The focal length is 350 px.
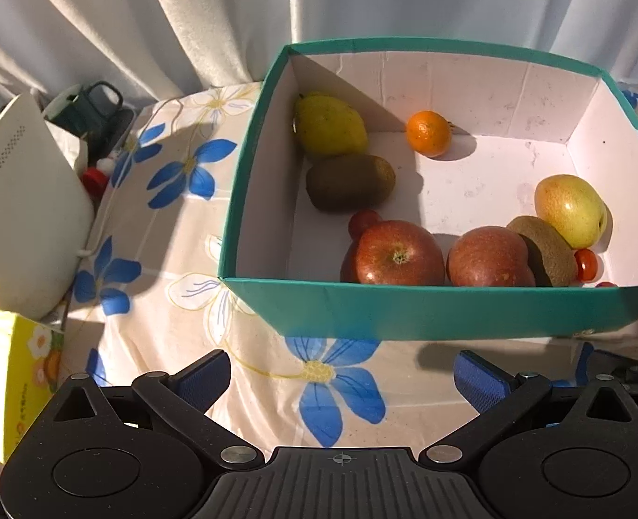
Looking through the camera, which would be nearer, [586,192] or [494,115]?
[586,192]

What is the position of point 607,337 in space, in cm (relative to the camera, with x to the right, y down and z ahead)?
(23.2, 6.2, 20.6)

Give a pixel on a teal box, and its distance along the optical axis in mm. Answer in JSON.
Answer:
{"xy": [434, 308], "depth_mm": 162}

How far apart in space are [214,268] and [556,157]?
1.140 feet

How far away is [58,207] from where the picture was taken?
29.9 cm

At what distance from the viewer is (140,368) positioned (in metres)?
0.25

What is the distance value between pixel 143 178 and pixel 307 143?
0.21 m

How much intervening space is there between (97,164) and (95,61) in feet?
0.50

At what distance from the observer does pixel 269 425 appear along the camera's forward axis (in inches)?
8.88

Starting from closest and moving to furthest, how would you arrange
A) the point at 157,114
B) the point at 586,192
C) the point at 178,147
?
the point at 586,192, the point at 178,147, the point at 157,114

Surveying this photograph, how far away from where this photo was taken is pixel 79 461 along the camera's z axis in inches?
1.92

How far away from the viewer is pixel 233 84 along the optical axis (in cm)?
40.2

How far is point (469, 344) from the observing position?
0.23 meters

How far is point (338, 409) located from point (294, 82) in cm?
25.9

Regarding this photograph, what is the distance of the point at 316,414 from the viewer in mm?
226

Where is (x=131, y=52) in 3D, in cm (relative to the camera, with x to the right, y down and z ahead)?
(-23.6, -25.5, 33.1)

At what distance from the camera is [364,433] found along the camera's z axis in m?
0.21

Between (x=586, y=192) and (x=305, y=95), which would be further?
(x=305, y=95)
